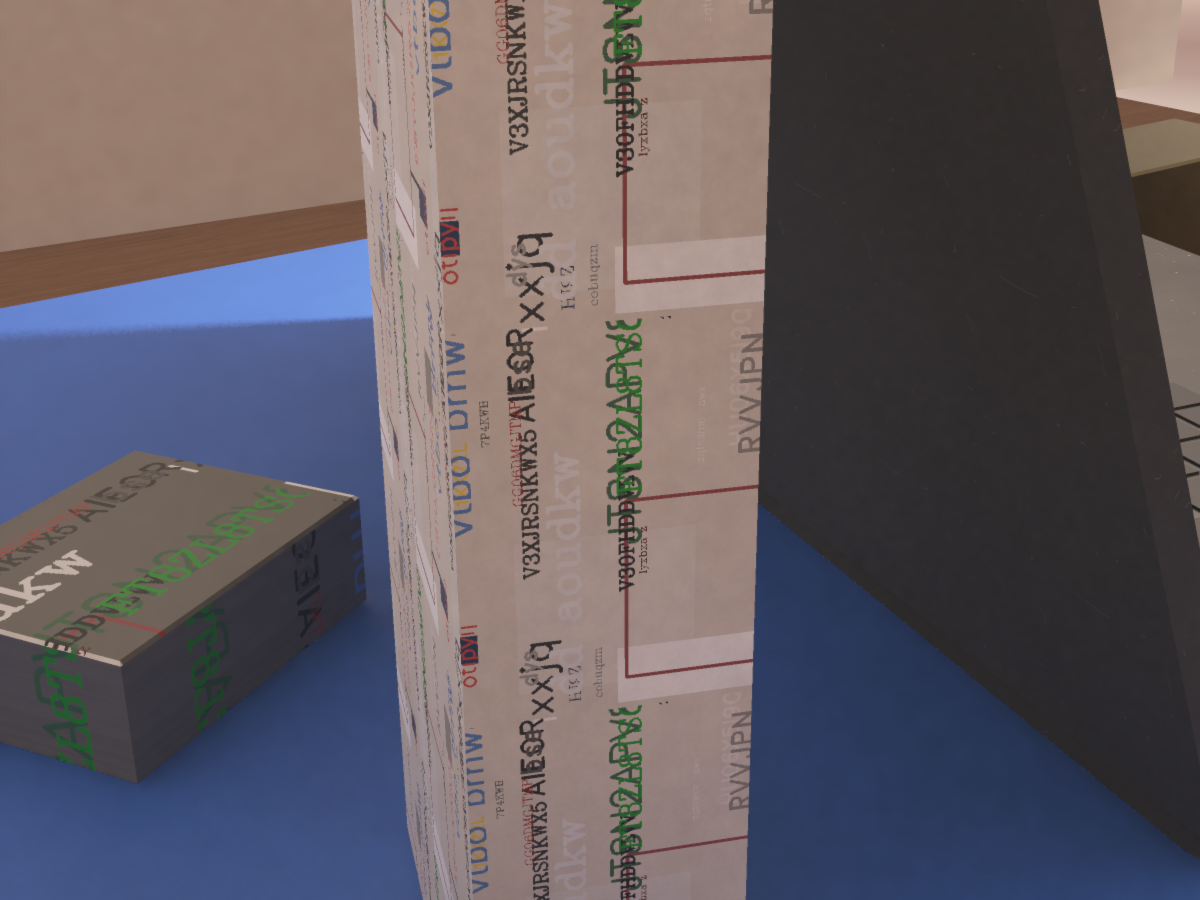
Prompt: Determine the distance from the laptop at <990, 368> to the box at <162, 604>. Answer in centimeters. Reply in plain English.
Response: Close to 17.5 centimeters.

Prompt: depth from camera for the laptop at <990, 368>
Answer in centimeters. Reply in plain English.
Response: 29.0 centimeters or so.

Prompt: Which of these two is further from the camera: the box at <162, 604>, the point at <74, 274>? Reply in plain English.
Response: The point at <74, 274> is further.

